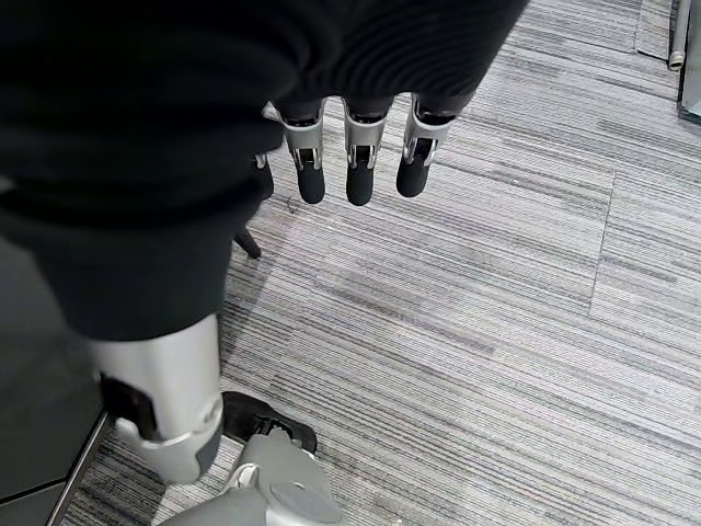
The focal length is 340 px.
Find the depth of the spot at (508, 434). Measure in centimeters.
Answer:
54.3 centimetres
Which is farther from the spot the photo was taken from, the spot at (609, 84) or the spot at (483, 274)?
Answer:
the spot at (609, 84)
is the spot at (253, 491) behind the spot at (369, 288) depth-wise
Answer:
no
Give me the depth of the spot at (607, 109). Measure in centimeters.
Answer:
69.6 centimetres
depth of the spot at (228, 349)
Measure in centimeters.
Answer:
60.5 centimetres
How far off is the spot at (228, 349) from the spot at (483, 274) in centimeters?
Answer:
47.0 centimetres
